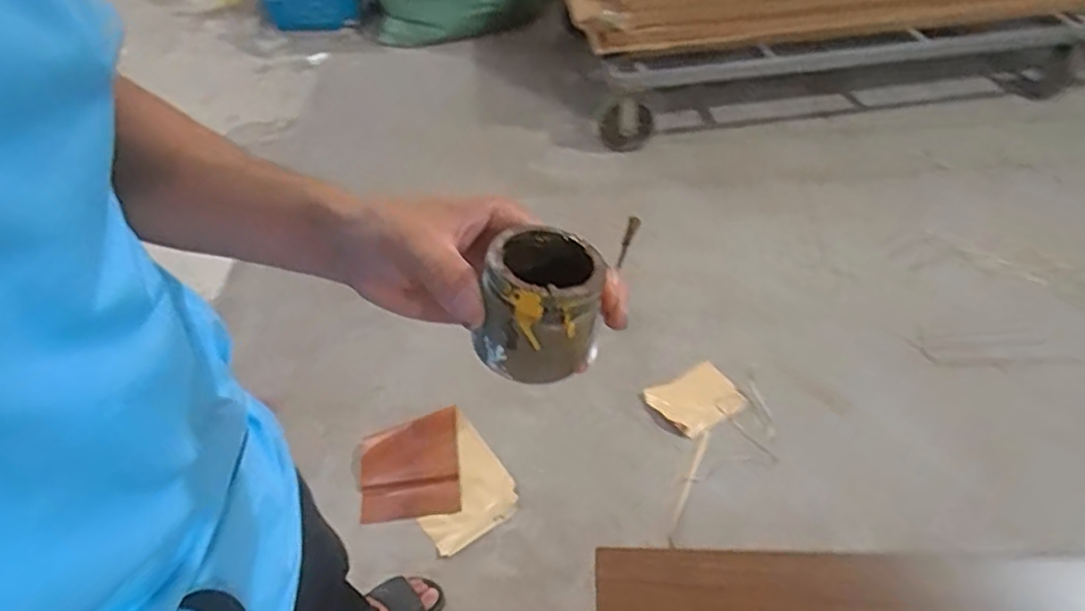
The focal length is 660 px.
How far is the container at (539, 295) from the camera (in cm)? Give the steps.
Opposite edges: (539, 225), (539, 384)
Real span ≈ 7.3 cm
Apparent span = 384 - 225 = 159 px
Distance = focal length × real span / apparent span = 660 × 7.3 / 159 = 30.3 cm
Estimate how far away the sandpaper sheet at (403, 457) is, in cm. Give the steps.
Opposite edges: (455, 406), (362, 523)
Real span ≈ 33.9 cm
Apparent span = √((455 - 362)² + (523 - 406)²) = 149 px
Distance = focal length × real span / apparent span = 660 × 33.9 / 149 = 150.2 cm
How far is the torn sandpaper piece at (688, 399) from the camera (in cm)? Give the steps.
Opposite edges: (642, 392), (747, 404)
Real span ≈ 25.2 cm
Apparent span = √((747 - 642)² + (404 - 392)²) = 106 px
Distance = focal length × real span / apparent span = 660 × 25.2 / 106 = 156.9 cm
